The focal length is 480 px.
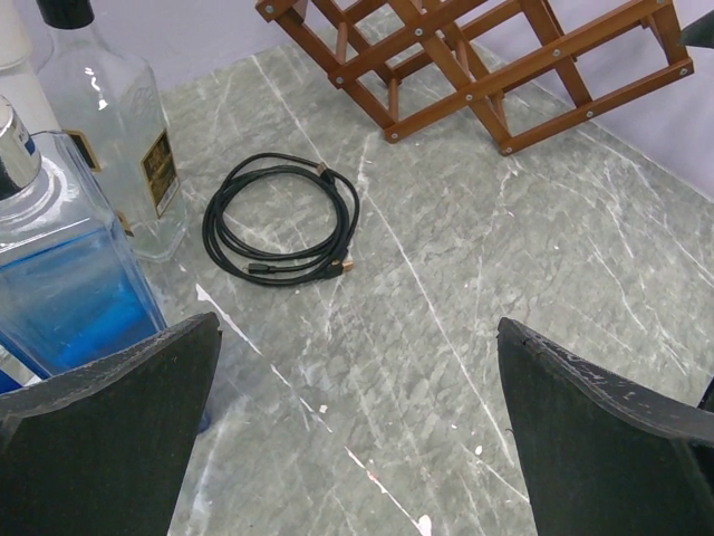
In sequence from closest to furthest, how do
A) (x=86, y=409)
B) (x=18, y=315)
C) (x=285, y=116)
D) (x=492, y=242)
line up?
(x=86, y=409) < (x=18, y=315) < (x=492, y=242) < (x=285, y=116)

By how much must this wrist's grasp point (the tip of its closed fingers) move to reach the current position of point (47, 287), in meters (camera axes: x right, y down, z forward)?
(-0.123, -0.011, 0.046)

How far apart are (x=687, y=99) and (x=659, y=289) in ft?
0.962

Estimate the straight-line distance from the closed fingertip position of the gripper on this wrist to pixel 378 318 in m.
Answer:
0.337

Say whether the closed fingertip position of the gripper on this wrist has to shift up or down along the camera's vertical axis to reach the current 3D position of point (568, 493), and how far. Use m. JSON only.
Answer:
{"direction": "down", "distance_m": 0.026}

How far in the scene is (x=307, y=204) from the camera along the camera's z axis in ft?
1.817

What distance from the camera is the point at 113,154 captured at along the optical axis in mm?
373

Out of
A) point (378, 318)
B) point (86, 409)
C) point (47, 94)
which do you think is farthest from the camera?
point (378, 318)

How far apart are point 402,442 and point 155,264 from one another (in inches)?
11.68

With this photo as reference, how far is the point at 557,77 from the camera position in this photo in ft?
2.368

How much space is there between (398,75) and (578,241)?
0.337m

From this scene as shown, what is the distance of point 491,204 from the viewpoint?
589mm

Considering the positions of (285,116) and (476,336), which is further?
(285,116)

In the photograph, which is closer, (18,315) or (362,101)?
(18,315)

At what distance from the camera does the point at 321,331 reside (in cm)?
46.8

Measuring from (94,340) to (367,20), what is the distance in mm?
719

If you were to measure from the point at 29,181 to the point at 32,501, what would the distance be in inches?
5.37

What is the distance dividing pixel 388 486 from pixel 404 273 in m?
0.214

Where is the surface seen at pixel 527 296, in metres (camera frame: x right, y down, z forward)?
(0.187, 0.031, 0.520)

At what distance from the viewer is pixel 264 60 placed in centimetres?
69.3

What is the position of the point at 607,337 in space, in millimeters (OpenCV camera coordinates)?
(268, 75, 501)

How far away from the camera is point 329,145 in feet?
2.011

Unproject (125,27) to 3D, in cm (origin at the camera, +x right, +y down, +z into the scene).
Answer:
(-26.2, -27.3, 55.4)

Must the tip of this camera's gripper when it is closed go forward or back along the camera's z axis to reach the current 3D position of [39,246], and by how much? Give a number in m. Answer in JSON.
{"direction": "forward", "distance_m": 0.035}

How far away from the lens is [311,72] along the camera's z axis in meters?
0.691

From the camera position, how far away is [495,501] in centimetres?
39.9

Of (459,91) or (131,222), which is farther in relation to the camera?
(459,91)
